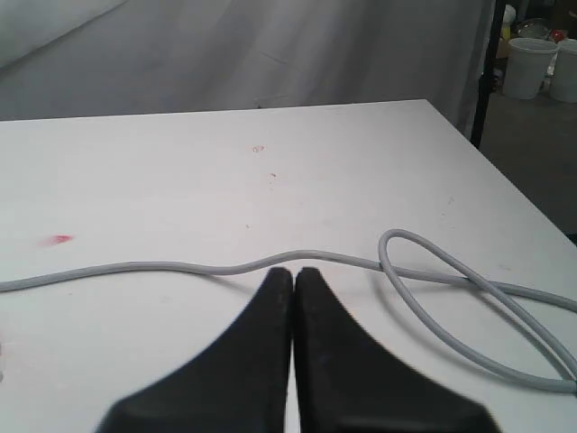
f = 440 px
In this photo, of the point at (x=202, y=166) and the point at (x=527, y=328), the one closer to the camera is the point at (x=527, y=328).
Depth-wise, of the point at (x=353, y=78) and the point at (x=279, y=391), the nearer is the point at (x=279, y=391).
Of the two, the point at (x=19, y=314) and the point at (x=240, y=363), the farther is the point at (x=19, y=314).
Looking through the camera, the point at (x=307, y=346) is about 8.0 cm away.
